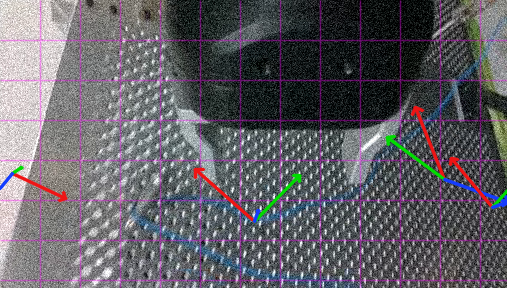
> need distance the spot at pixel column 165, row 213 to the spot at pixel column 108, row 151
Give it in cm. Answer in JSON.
{"value_cm": 9.6}
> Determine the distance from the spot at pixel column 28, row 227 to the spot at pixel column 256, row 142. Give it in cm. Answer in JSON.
{"value_cm": 28.3}
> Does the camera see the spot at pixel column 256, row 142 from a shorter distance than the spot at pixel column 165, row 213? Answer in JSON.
{"value": false}
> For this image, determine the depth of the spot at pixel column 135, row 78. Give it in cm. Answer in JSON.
{"value_cm": 46.4}
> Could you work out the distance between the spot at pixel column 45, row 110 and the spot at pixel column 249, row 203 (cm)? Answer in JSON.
{"value_cm": 26.1}
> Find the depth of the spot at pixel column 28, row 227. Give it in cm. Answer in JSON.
{"value_cm": 36.2}
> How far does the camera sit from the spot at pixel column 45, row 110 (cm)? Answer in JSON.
{"value_cm": 40.7}
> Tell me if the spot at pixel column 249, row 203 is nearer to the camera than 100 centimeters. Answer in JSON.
{"value": true}
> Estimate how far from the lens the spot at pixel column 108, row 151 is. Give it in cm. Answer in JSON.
{"value_cm": 41.8}
